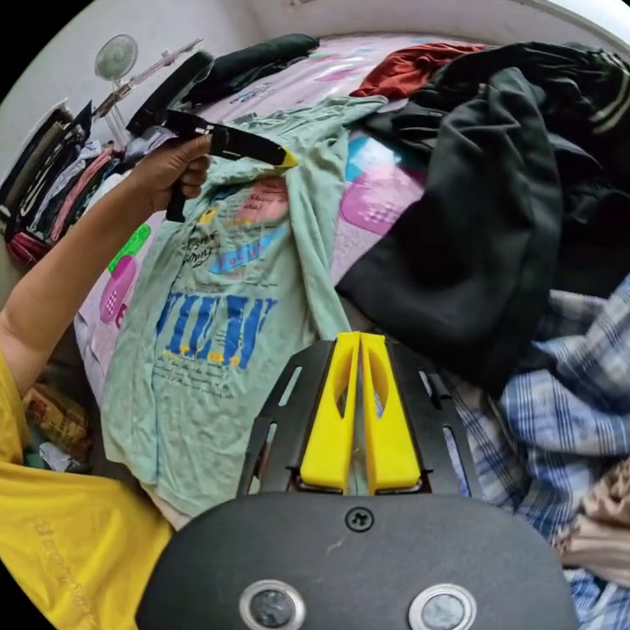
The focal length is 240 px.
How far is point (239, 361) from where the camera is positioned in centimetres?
33.8

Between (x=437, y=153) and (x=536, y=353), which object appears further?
(x=437, y=153)

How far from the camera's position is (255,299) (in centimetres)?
37.1

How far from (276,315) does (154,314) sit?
272 mm

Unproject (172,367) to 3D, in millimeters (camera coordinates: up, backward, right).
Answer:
(-85, -377, -252)

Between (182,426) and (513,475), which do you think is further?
(182,426)

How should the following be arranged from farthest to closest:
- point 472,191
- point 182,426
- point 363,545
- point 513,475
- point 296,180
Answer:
point 296,180
point 182,426
point 472,191
point 513,475
point 363,545

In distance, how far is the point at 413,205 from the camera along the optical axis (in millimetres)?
277

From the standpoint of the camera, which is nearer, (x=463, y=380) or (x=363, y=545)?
(x=363, y=545)

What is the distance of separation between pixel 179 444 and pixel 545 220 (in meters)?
0.601

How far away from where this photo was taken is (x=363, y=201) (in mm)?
396

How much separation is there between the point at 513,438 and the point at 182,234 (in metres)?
0.691

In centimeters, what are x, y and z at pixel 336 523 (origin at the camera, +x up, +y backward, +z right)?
(-4.5, -4.0, 0.3)

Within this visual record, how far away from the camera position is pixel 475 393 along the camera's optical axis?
0.229 meters

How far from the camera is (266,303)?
36.0 cm

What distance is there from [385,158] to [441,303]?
35.8 centimetres

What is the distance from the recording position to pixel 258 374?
0.320 m

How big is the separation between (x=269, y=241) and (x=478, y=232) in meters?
0.326

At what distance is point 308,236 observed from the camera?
14.92 inches

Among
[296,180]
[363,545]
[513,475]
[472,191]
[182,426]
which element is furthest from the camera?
[296,180]

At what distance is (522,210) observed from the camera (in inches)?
8.06

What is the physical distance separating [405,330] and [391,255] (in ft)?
0.398

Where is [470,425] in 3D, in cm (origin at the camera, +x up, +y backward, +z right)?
(-12.5, -21.6, 17.5)
